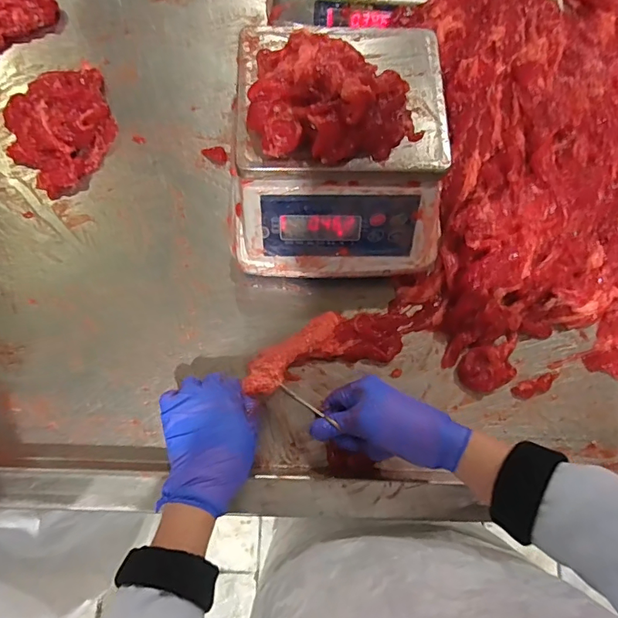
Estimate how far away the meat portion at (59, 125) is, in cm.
60.0
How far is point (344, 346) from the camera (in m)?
0.53
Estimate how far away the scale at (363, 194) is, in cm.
50.9
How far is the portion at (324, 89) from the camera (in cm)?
44.2
